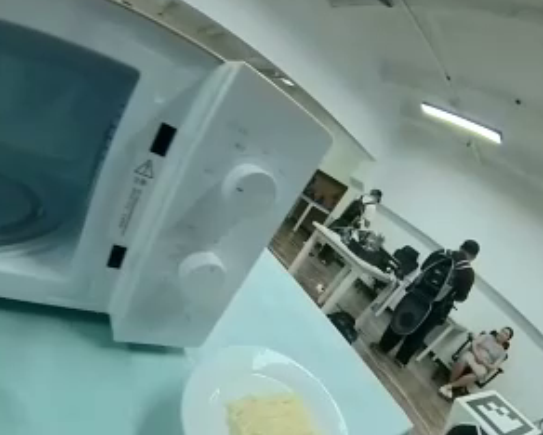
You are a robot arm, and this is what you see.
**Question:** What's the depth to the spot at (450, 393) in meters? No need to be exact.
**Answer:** Around 2.6 m.

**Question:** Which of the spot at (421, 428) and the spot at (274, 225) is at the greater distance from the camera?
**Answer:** The spot at (421, 428).

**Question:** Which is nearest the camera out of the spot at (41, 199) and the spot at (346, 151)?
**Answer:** The spot at (41, 199).

